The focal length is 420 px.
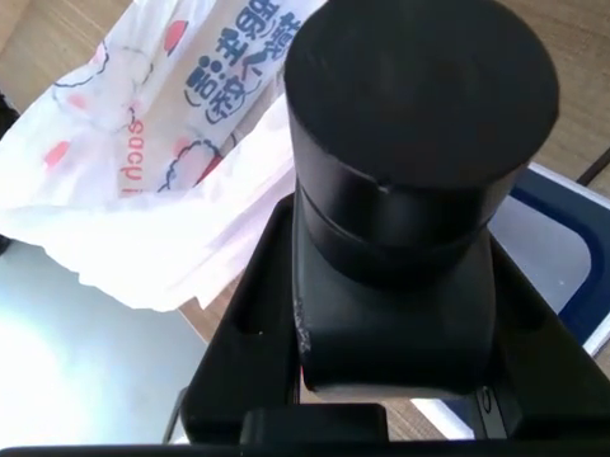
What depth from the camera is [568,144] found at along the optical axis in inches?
8.04

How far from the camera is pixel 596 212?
0.138 meters

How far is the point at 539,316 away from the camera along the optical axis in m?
0.082

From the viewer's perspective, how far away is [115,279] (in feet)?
0.834

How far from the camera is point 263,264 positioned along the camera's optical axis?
10.0cm

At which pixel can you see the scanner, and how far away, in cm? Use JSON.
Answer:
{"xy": [595, 274], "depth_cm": 13.2}

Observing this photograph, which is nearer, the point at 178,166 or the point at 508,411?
the point at 508,411

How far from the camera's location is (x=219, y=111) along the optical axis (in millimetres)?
325

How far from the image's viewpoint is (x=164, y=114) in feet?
1.112

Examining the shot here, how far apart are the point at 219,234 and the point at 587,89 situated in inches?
8.22

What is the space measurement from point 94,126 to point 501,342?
32.3cm

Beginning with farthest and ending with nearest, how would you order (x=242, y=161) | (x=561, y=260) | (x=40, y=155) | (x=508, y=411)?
(x=40, y=155) > (x=242, y=161) > (x=561, y=260) > (x=508, y=411)

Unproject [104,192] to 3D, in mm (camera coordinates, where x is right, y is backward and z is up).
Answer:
(-148, -315, 27)

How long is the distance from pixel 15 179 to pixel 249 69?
174mm

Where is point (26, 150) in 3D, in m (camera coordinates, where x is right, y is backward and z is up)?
(-0.184, -0.283, 0.052)

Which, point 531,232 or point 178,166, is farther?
point 178,166

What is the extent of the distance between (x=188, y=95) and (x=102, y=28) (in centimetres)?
15.8

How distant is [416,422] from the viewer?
0.669 ft

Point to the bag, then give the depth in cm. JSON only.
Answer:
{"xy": [145, 165], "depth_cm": 33.7}
